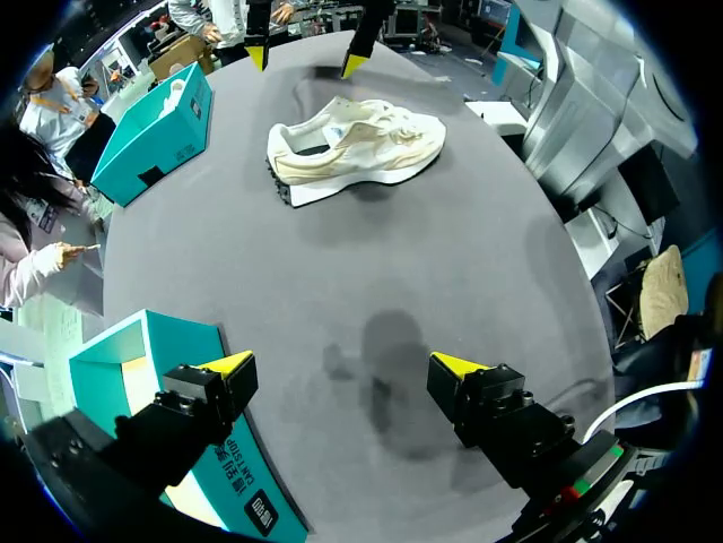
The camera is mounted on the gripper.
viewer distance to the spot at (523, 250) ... 31.0 cm
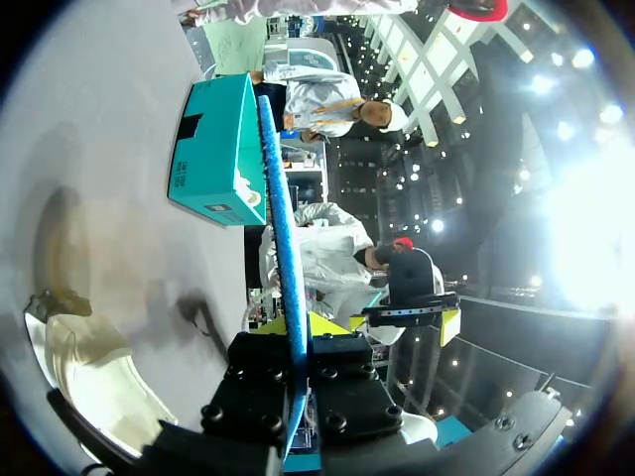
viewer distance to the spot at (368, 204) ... 665.1 cm
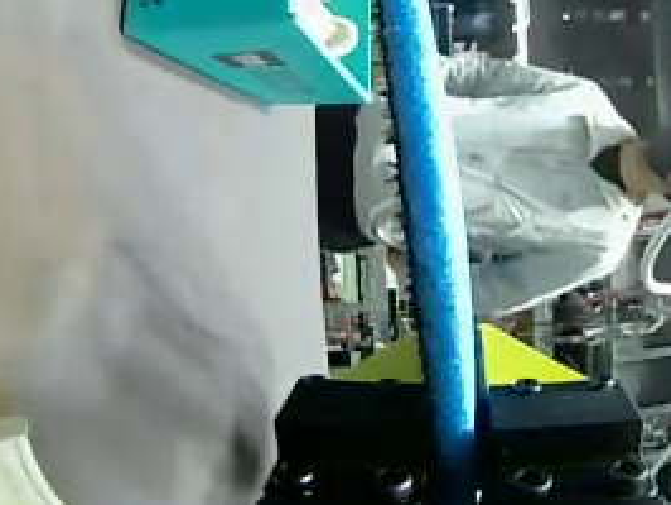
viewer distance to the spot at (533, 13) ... 562.3 cm
